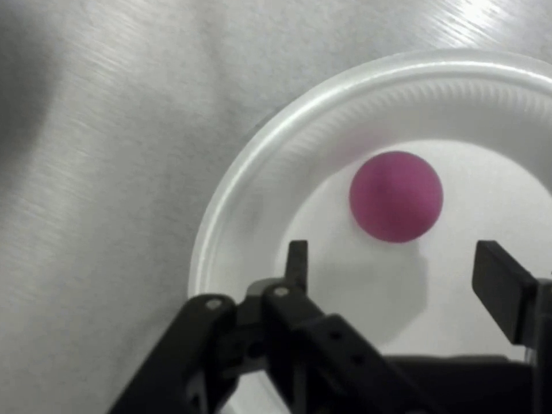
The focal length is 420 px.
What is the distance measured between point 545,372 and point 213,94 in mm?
167

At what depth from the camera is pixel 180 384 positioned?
88 millimetres

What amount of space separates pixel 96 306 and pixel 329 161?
142mm

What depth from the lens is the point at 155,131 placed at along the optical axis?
20.3 centimetres

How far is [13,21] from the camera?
0.194 m

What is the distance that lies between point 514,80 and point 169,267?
0.180 m

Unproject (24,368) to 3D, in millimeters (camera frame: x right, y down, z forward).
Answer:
(-134, 86, 238)

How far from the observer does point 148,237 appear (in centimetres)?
21.6

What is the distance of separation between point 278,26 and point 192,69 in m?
0.043

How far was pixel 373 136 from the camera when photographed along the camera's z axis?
188 mm

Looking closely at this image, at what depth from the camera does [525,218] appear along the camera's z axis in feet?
0.652

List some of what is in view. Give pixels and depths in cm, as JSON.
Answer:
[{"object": "plate", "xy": [459, 65], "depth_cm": 16.4}, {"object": "purple ball", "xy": [397, 196], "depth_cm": 18.8}]

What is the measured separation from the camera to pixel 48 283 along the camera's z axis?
225 mm

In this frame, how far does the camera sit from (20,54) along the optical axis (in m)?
0.198

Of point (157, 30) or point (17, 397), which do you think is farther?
point (17, 397)

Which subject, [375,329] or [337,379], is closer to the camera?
[337,379]

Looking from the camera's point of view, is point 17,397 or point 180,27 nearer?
point 180,27

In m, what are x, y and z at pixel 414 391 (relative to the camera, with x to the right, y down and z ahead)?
(0.025, 0.033, 0.074)
